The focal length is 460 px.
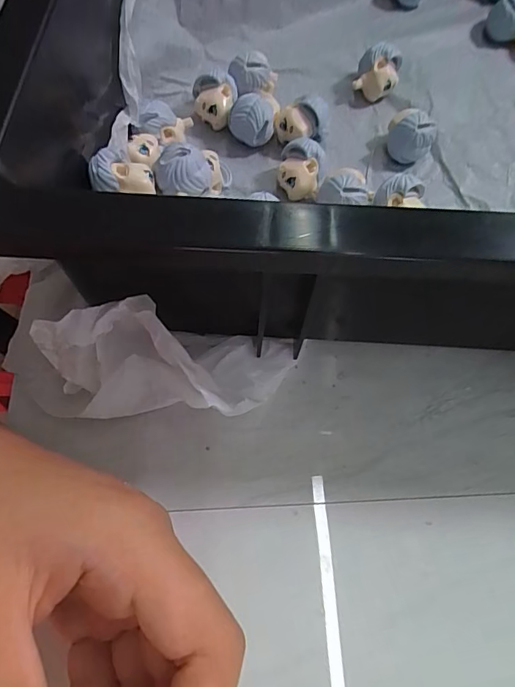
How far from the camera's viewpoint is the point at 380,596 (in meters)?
0.17

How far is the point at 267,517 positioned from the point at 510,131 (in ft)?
0.79

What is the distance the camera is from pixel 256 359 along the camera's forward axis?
0.623ft

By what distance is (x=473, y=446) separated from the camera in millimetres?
192

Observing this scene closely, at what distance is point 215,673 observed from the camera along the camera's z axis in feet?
0.36

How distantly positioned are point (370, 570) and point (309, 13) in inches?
12.19

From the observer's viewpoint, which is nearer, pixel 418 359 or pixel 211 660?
pixel 211 660

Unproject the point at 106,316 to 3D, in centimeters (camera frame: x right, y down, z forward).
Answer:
(-5.1, -0.9, 15.5)

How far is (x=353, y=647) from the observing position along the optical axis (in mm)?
160

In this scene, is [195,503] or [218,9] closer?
[195,503]

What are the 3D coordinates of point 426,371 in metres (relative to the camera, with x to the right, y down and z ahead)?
(0.076, 0.013, 0.205)

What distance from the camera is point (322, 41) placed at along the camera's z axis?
273 mm

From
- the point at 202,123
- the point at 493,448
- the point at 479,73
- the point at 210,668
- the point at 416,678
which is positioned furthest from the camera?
the point at 479,73

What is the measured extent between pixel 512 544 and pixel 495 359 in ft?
0.26

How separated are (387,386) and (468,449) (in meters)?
0.04

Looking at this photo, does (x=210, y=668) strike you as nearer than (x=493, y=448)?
Yes

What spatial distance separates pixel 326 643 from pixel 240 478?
64 mm

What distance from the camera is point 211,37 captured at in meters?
0.26

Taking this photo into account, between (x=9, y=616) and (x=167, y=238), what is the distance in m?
0.11

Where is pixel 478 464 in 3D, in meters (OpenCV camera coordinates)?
(0.091, 0.050, 0.189)

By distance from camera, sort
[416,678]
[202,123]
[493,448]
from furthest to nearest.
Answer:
[202,123]
[493,448]
[416,678]

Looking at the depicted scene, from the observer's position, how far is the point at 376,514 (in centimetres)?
17.9

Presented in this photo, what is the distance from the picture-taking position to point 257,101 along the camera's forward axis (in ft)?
0.76
